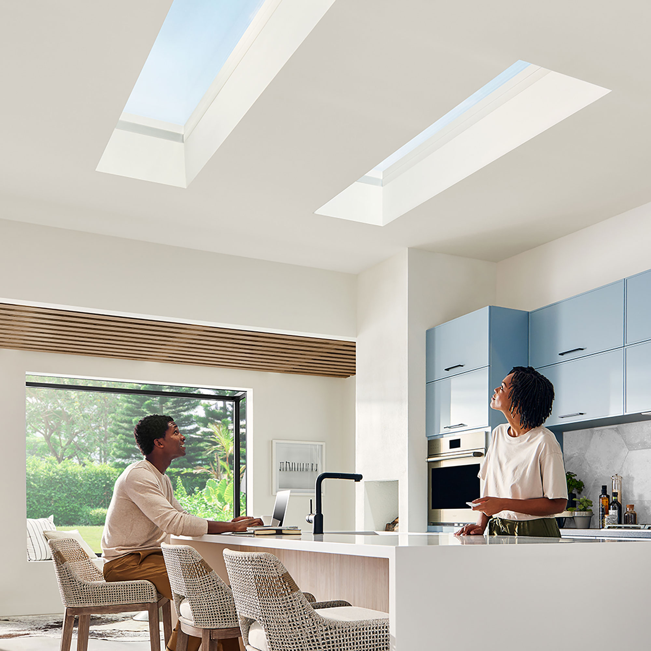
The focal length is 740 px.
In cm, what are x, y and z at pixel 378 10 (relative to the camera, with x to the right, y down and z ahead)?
(19, -116, 273)

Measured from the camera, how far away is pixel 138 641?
5.16 meters

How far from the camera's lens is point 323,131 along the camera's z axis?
3.66m

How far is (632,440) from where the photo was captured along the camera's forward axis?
4359mm

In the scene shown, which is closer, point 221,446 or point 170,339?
point 170,339

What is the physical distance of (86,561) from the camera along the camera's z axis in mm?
3357

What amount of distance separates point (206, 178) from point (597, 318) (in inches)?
94.2

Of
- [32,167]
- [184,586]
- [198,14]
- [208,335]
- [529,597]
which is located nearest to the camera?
[529,597]

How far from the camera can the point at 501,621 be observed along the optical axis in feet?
5.92

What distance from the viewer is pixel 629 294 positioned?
411 centimetres

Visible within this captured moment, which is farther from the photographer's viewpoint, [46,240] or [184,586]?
[46,240]

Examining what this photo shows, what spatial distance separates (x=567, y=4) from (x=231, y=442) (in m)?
11.8

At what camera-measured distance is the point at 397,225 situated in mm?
4863

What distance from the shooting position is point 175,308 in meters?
5.22

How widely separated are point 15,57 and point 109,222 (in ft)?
6.02

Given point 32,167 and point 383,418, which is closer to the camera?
point 32,167

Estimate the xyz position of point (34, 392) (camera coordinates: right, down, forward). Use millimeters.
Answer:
(-5396, 1246, 13750)

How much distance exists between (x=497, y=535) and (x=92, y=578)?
1.87 metres

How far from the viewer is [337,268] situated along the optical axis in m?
5.82

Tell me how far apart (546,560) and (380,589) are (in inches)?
34.8

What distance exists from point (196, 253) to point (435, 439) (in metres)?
2.15

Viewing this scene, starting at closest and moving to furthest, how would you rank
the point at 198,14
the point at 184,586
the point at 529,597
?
the point at 529,597 → the point at 184,586 → the point at 198,14

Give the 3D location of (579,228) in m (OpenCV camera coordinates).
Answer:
(1.67, -0.64, 4.87)
